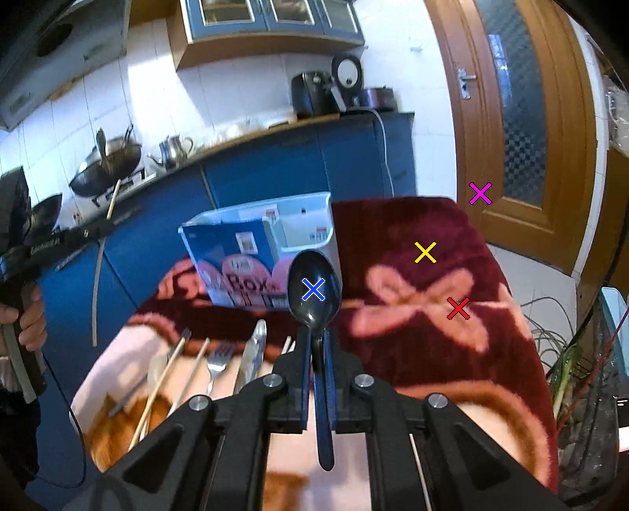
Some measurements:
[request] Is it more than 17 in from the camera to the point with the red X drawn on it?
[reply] no
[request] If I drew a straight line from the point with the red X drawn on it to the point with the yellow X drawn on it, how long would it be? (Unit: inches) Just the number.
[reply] 4.4
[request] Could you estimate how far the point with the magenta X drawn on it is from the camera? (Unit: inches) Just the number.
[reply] 42.9
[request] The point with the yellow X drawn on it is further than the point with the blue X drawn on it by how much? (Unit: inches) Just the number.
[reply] 7.1
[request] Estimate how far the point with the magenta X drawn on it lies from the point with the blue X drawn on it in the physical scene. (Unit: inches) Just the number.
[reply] 56.1
